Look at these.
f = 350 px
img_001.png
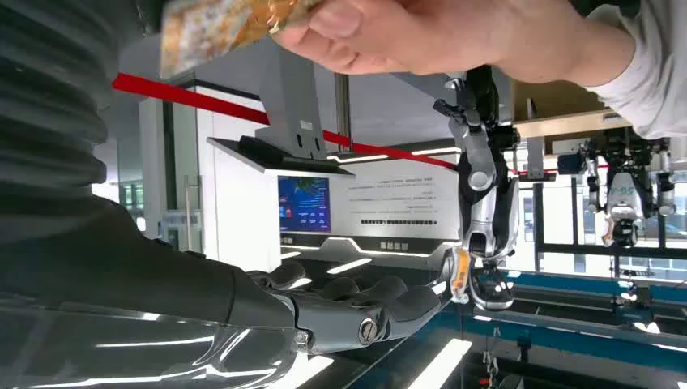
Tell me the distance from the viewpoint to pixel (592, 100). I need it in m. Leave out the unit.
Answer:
1.94
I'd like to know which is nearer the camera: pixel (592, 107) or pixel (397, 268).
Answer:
pixel (592, 107)
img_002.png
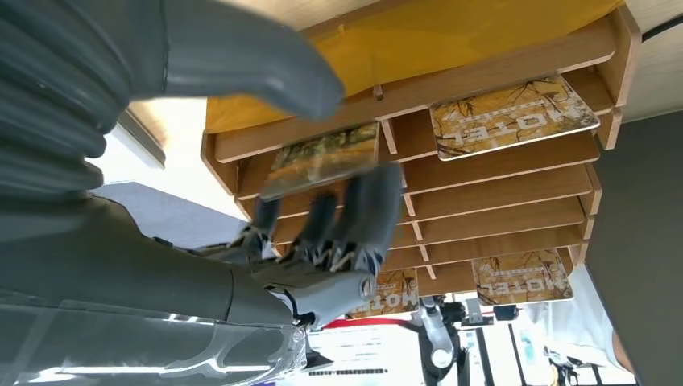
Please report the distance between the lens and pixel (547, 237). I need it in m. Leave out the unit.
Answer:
0.24
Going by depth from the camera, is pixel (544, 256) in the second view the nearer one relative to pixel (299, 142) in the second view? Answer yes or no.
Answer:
No.
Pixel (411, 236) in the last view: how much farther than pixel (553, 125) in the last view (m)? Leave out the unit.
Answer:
0.11
